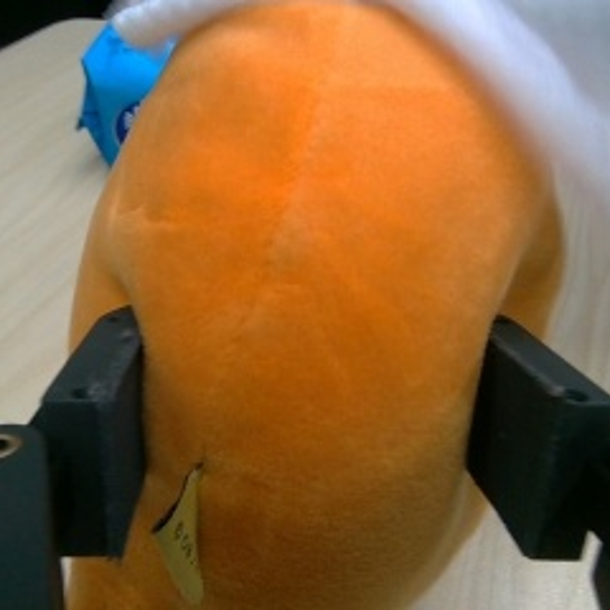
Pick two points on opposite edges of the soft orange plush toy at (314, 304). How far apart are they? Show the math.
True span ≈ 8.7 cm
Edges: (74, 304), (552, 304)
Apparent span = 552 − 74 = 478 px
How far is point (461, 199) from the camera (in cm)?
7.5
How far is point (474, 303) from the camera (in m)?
0.08
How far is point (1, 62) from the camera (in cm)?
51.1
